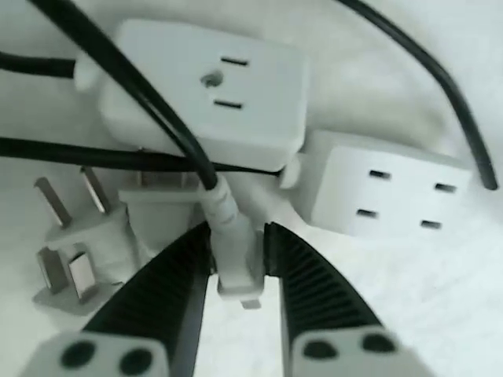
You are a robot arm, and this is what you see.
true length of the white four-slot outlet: 5cm
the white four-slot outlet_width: 3cm
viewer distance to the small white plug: 11cm
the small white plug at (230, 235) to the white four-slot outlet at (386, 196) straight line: 5cm
